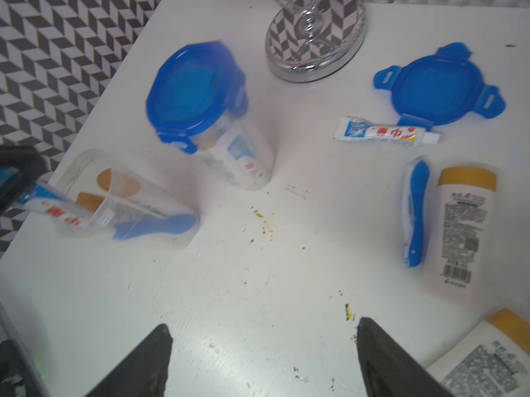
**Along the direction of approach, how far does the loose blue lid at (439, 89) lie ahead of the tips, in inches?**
8.7 inches

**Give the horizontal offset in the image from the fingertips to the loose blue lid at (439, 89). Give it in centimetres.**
Right: 21.2 centimetres

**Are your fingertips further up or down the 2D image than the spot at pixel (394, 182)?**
Down

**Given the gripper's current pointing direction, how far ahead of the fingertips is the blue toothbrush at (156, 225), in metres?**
0.160 metres

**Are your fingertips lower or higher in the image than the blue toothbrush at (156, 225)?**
Lower

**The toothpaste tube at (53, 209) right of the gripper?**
Nope

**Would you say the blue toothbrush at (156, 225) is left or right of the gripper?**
Left

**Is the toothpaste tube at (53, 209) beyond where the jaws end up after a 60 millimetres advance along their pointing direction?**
Yep

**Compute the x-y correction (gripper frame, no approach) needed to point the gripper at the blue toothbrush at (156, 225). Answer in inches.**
Left: 4.4 inches and down: 1.8 inches

